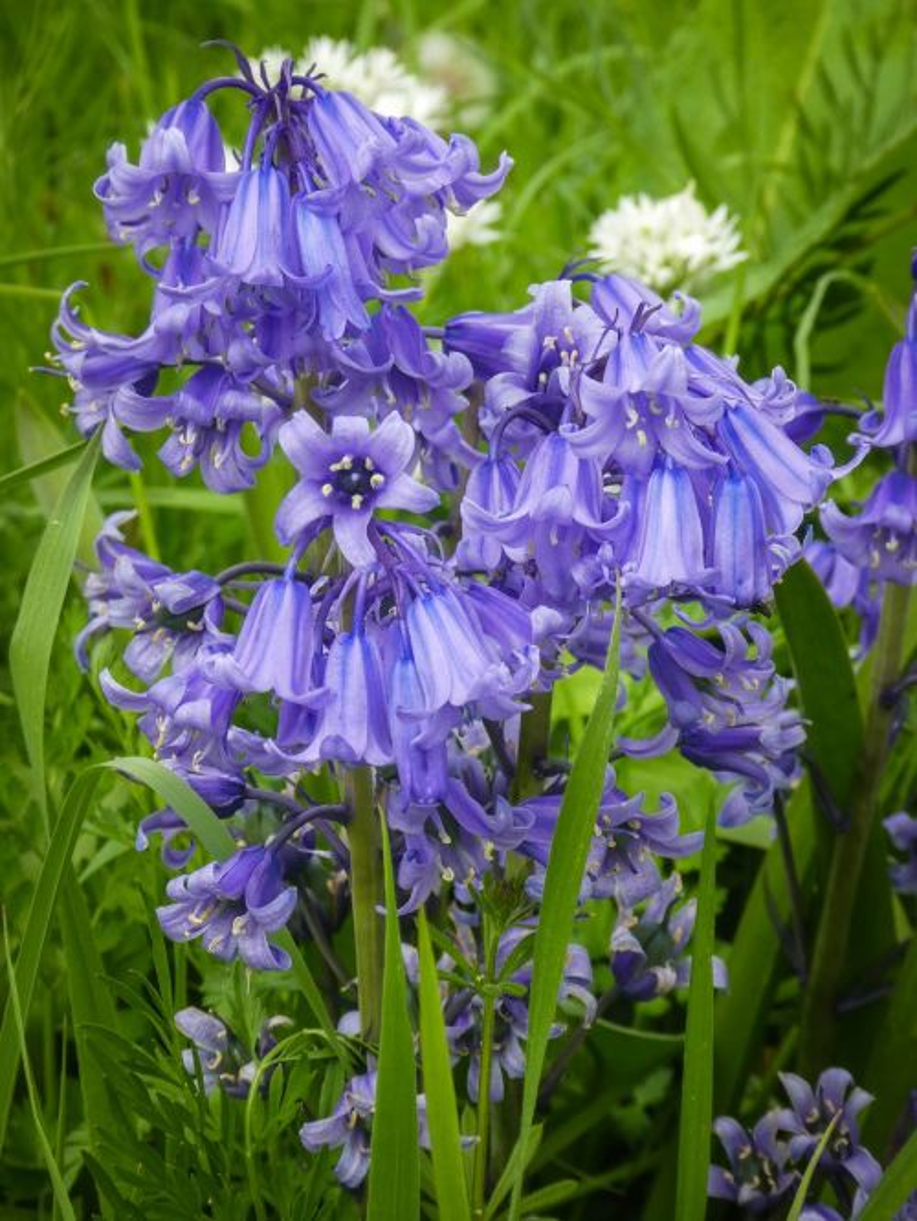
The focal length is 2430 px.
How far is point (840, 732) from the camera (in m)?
0.533
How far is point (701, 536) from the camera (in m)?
0.420
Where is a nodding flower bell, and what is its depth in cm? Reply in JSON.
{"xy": [349, 479], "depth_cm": 41.2}
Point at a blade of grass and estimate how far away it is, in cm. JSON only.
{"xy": [393, 1080], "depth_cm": 41.1}
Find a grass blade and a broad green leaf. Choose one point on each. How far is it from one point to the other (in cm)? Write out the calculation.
Grass blade: pixel (46, 615), depth ~ 44.8 cm
Broad green leaf: pixel (565, 886), depth ~ 41.2 cm
Difference in the image plane ~ 10.5 cm
Depth difference = 44.8 - 41.2 = 3.6 cm
Straight-line distance = sqrt(difference in the image plane**2 + depth difference**2) = sqrt(10.5**2 + 3.6**2) = 11.1 cm
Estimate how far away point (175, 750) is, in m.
0.450
